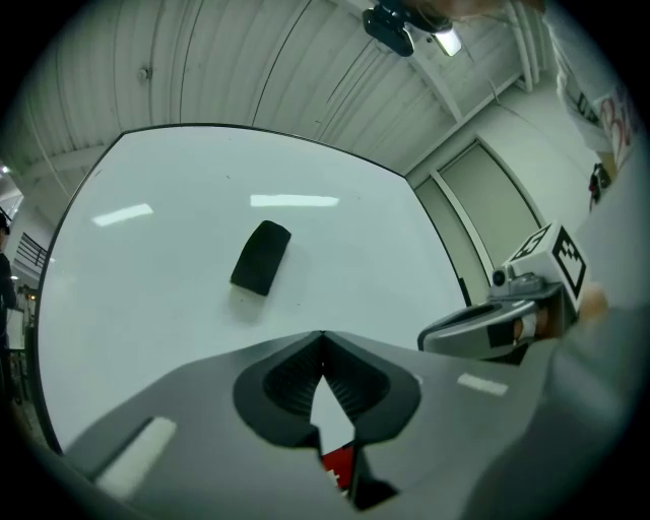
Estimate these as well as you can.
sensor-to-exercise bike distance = Not in frame
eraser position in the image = (261, 256)
